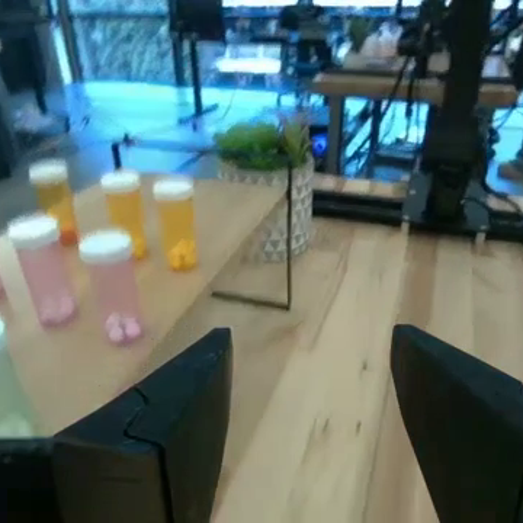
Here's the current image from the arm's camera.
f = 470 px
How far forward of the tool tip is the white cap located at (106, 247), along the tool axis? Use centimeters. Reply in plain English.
The forward offset of the white cap located at (106, 247) from the gripper's fingertips along the tool axis is 13.2cm.
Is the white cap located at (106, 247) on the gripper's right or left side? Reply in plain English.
Relative to the end effector, the white cap located at (106, 247) falls on the left.
